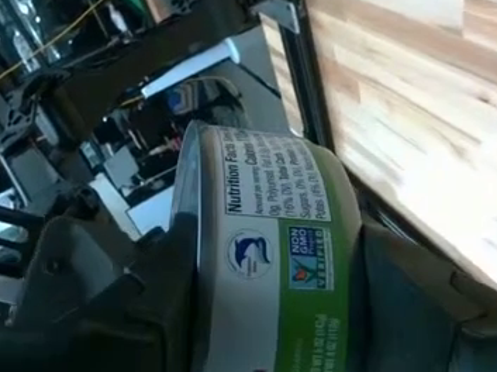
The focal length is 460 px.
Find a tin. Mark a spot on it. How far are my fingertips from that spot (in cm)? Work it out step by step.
Where the fingertips would meet: pixel (271, 237), depth ≈ 11.0 cm
Tin: pixel (271, 269), depth ≈ 8.3 cm
Forward = object depth - fingertip depth = 8.3 - 11.0 = -2.7 cm
Right of the fingertips ≈ -0.3 cm
Down from the fingertips ≈ 0.1 cm
Total distance = √(forward² + right² + down²) = √((-2.7)² + (-0.3)² + 0.1²) = 2.7 cm
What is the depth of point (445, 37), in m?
0.452
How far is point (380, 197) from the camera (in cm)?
77.6
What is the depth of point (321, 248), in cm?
8.7
